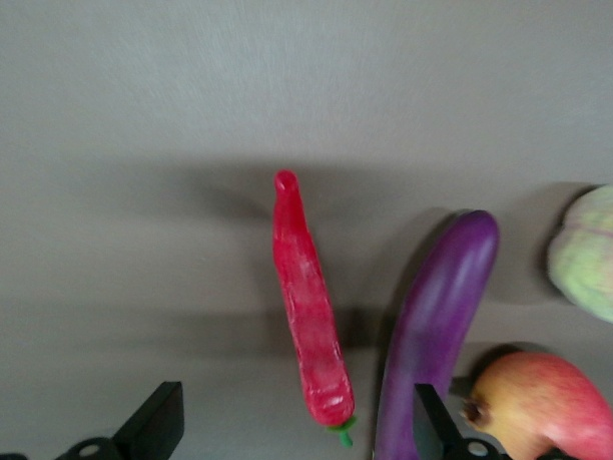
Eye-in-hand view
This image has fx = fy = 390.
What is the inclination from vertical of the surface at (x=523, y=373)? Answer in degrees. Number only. 16
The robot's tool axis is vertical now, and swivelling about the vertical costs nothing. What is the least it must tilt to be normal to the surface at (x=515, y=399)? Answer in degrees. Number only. 54
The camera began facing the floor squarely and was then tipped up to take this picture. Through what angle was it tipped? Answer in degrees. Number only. 17
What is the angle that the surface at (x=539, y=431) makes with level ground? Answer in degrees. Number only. 30
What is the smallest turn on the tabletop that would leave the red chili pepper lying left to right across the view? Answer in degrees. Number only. 77
